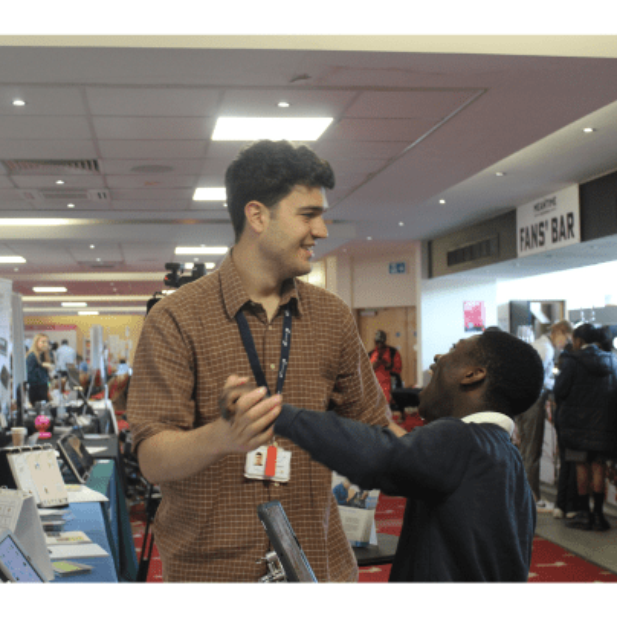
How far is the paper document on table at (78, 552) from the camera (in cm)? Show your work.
Edge pixels: (49, 555), (108, 553)
Real size ~ 18.8 cm
Apparent size = sqrt((108 - 49)**2 + (555 - 553)**2) = 59 px
Focal length ~ 740 px
Depth = focal length * real size / apparent size = 740 * 18.8 / 59 = 235.8 cm
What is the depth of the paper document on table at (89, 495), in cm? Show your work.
Edge pixels: (67, 500), (108, 498)
Real size ~ 18.0 cm
Apparent size = sqrt((108 - 67)**2 + (500 - 498)**2) = 41 px
Depth = focal length * real size / apparent size = 740 * 18.0 / 41 = 324.9 cm
